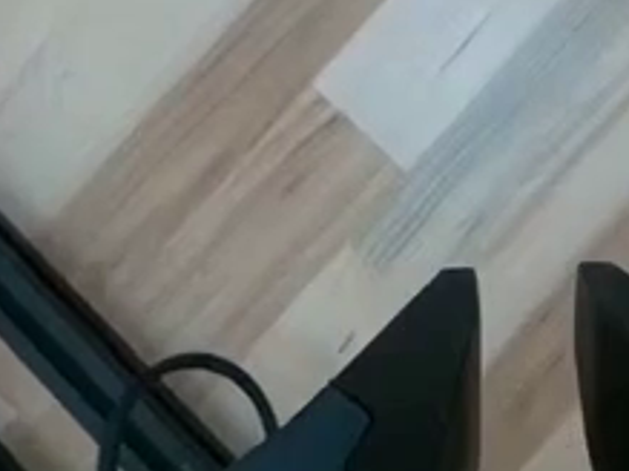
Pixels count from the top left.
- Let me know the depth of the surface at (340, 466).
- approx. 0.063m
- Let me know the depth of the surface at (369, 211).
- approx. 0.302m
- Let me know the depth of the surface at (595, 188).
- approx. 0.281m
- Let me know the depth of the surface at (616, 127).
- approx. 0.279m
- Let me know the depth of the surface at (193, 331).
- approx. 0.319m
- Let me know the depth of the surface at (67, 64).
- approx. 0.333m
